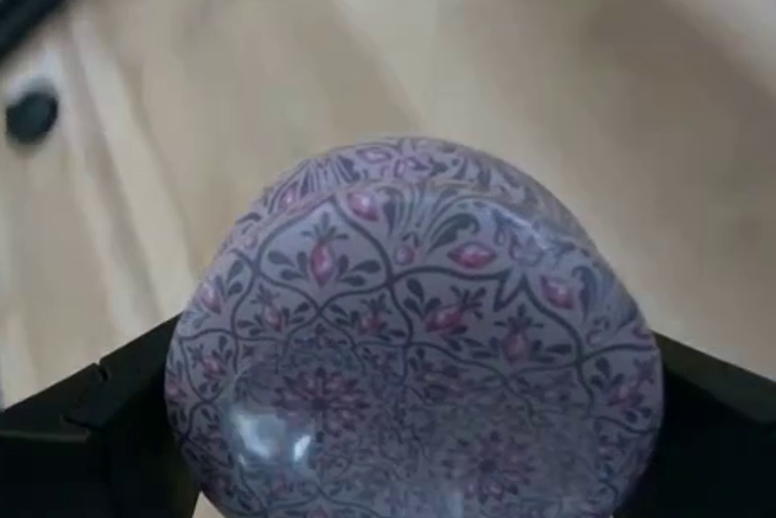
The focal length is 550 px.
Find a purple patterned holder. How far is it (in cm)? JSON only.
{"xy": [414, 382], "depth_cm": 6.6}
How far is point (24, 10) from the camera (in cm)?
57.9
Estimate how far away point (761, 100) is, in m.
0.278
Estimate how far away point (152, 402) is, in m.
0.070
